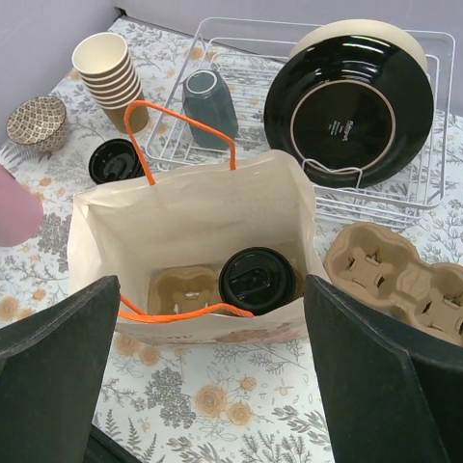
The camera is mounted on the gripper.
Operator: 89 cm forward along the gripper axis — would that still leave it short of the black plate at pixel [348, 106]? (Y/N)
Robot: N.
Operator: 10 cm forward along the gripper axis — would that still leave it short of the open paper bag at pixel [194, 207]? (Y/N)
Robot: Y.
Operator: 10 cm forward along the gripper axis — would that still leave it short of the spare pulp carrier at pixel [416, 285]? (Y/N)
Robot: Y.
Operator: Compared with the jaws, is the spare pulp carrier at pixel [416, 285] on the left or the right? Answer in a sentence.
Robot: To center on the spare pulp carrier at pixel [416, 285], the arm must translate right.
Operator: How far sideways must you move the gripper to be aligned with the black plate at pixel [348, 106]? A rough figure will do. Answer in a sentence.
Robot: Centering the tool tip on the black plate at pixel [348, 106] calls for a sideways translation of 0.17 m right.
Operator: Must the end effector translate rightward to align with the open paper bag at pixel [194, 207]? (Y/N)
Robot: N.
